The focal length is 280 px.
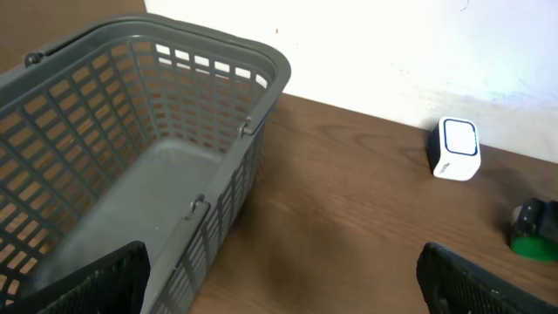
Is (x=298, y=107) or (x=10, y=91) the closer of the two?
(x=10, y=91)

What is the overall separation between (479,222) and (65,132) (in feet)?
2.466

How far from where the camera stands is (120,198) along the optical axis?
0.523 meters

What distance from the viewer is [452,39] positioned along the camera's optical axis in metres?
0.574

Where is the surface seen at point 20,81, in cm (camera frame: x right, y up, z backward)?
(-30.4, 8.8, -32.7)

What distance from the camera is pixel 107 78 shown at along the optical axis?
1.477 ft

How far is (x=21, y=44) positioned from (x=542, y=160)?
1.136 meters

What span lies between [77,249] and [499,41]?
0.857 m

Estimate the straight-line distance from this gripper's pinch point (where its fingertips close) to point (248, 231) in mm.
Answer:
443

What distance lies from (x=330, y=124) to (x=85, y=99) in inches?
20.30

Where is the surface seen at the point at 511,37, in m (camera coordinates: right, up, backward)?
(0.445, 0.232, -0.542)

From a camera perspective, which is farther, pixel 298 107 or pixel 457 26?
pixel 298 107

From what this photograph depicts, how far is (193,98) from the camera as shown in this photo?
0.507 m

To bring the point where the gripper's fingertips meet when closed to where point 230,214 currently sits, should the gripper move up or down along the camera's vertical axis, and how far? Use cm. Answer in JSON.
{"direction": "down", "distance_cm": 5.1}

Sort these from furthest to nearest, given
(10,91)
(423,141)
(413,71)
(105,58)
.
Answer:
(423,141) → (413,71) → (105,58) → (10,91)

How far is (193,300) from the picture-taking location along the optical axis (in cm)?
43.9

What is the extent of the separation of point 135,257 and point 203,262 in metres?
0.304

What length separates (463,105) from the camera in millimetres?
664

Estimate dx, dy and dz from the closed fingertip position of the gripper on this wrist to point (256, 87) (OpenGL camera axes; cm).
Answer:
(-3.6, 13.9, -33.6)

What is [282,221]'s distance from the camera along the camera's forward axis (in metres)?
0.541

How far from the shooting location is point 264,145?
2.158 feet

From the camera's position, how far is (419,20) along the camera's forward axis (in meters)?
0.566

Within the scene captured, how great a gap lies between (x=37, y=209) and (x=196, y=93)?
11.20 inches

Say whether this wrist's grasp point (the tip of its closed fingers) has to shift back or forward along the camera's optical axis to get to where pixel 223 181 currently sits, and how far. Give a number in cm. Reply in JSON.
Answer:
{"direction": "forward", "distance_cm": 17.2}

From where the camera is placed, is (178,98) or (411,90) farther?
(411,90)

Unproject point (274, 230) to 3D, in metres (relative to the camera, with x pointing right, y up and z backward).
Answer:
(-0.013, -0.137, -0.528)

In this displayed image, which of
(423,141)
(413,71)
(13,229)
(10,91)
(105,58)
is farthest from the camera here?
(423,141)
